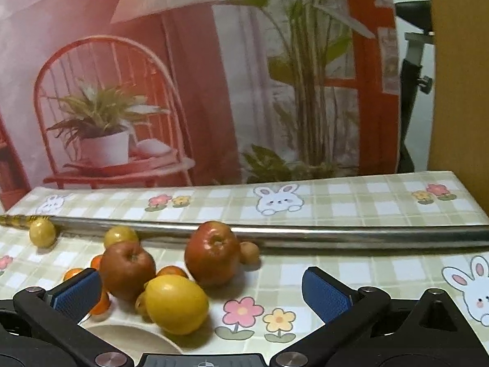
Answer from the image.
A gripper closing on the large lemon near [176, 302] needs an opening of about 6.2cm.
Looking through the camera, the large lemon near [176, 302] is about 27.8cm away.
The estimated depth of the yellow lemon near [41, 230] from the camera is 46.8cm.
